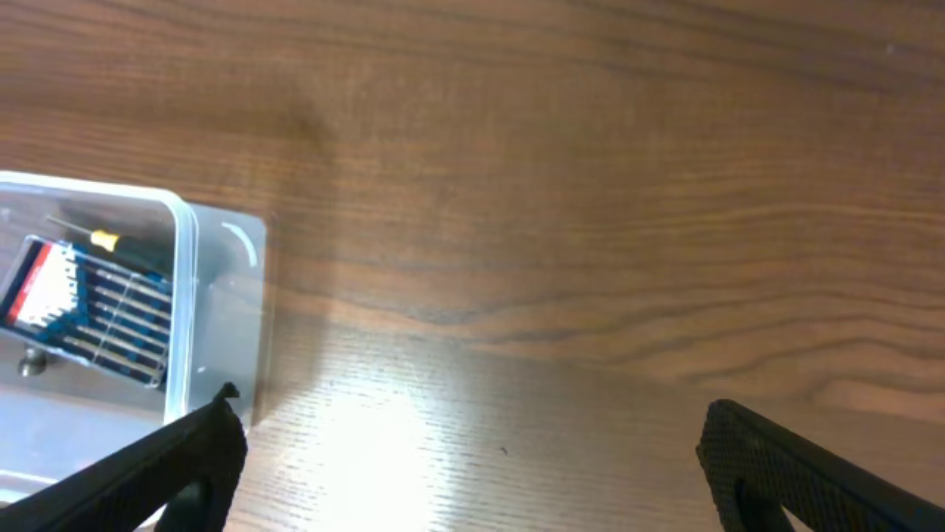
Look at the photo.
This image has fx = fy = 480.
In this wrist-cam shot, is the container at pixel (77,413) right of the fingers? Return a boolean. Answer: False
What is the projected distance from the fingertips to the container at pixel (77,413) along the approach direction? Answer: Approx. 21.9 cm.
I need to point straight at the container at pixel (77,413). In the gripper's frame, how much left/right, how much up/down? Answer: Left by 31.1 cm / down by 19.2 cm.
